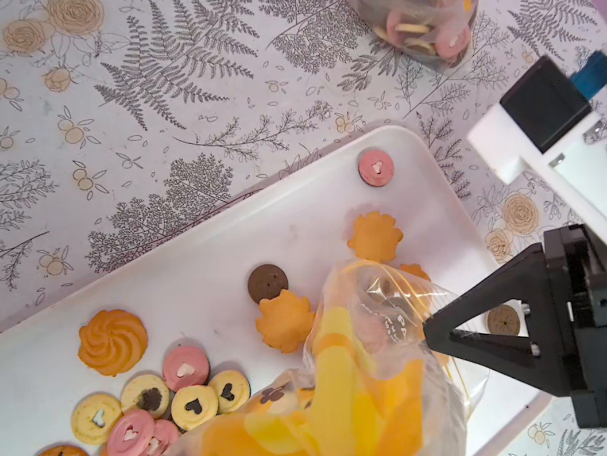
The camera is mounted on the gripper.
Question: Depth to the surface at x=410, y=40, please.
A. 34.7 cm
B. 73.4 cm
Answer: A.

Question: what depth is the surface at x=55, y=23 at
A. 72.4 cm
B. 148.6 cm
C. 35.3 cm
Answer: C.

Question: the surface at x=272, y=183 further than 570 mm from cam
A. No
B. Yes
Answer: A.

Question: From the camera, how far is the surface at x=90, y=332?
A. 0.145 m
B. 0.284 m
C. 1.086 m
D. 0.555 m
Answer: B.

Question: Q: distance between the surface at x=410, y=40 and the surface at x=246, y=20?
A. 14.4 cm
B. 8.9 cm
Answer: A.

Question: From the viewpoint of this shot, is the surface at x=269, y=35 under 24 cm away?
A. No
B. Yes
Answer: A.

